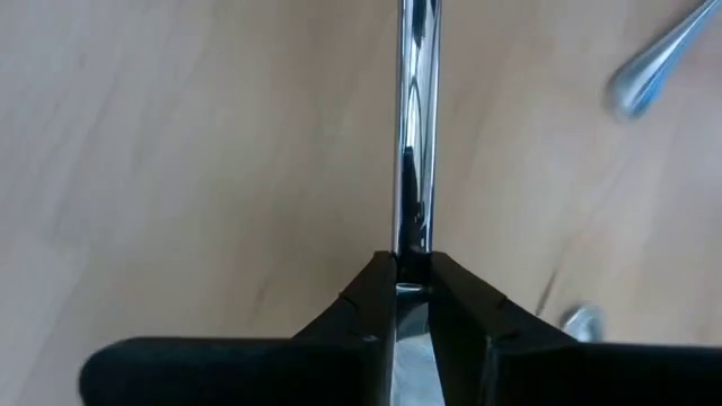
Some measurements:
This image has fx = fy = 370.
[request] From where this photo was taken, how far away is pixel [120, 38] in mm?
[reply] 101 mm
[request] is pixel [446, 100] behind the slim silver utensil at pixel [414, 134] depth-wise
Reply YES or NO.
[reply] YES
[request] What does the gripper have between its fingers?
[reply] A shiny silver utensil.
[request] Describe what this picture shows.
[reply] Black gripper fingers close around a shiny metal utensil above a light wood surface, with other shiny metal items lying to the right.
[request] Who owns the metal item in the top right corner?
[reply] Can't tell from the photo.
